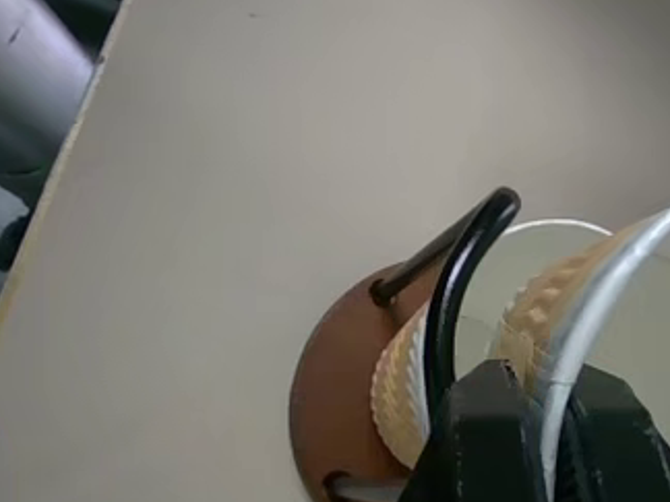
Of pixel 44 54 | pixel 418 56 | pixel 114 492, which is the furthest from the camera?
pixel 44 54

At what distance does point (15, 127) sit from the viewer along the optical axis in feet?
1.511

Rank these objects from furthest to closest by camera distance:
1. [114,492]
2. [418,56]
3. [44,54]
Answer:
[44,54], [418,56], [114,492]

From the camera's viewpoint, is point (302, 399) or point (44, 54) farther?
point (44, 54)

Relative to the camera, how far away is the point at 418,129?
29.8cm

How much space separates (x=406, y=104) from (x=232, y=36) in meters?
0.065

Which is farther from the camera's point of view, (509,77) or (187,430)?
(509,77)

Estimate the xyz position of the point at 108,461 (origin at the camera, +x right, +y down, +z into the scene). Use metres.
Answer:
(-0.067, 0.063, 0.251)

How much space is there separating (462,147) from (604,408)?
0.769 feet

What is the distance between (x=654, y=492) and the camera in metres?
0.063

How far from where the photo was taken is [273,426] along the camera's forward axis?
26.2 cm

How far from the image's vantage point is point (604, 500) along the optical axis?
0.206ft

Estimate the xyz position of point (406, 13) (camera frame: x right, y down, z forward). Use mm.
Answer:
(27, -89, 308)

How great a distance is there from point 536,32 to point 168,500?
219 mm

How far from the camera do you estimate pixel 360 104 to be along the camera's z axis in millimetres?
295

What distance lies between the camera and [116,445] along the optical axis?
0.252m

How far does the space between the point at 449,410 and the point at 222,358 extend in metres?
0.196

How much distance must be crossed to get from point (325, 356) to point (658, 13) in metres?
0.205

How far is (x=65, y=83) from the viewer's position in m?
0.468

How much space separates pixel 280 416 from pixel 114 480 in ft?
0.172

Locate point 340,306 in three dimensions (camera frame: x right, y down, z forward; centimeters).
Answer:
(0.2, 1.9, 27.2)

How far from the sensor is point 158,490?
9.90 inches

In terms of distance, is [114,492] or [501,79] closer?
[114,492]
